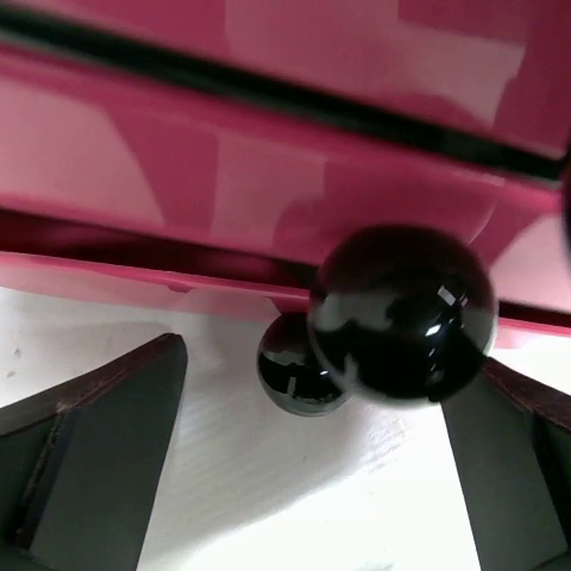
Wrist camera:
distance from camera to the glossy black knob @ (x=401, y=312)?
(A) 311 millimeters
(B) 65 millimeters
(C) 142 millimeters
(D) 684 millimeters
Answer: B
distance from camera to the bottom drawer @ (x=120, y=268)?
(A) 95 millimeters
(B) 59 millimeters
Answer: A
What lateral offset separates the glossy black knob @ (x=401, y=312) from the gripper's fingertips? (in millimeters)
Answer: right by 16 millimeters
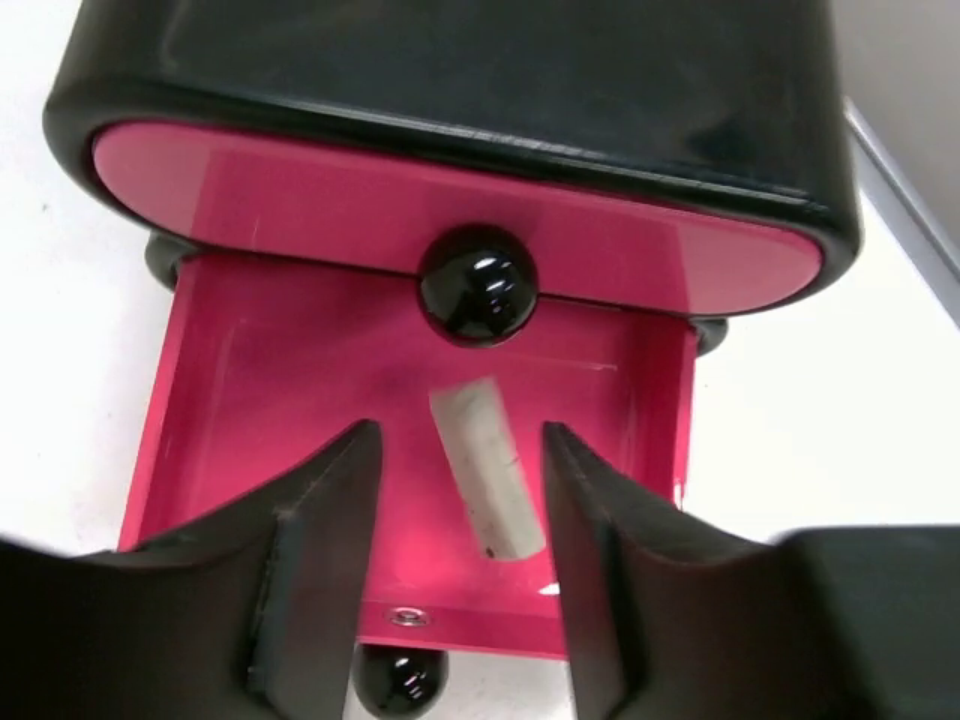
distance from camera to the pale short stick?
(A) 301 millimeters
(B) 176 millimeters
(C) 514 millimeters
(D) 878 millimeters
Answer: B
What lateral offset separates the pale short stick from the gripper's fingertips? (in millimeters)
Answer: right by 7 millimeters
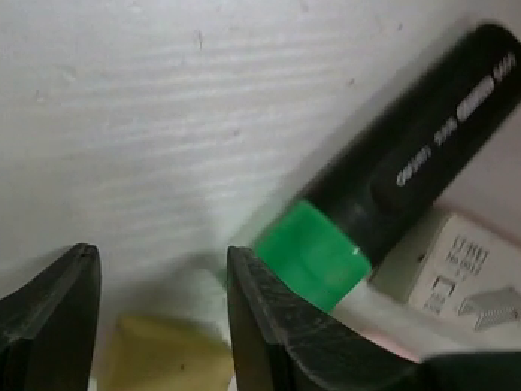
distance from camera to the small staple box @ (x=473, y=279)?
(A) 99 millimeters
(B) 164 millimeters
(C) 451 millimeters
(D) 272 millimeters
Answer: B
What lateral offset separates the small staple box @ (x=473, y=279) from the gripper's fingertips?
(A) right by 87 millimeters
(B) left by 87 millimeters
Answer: A
